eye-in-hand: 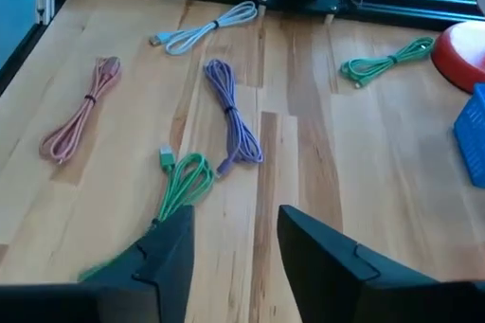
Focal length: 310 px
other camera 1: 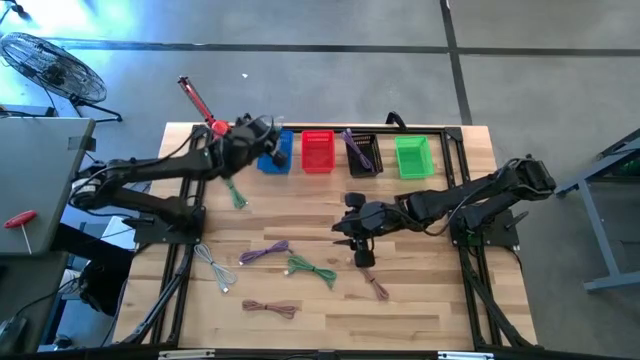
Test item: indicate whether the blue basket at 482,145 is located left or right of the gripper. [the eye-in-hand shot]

Right

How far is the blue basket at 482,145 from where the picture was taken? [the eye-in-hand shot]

About 325 mm

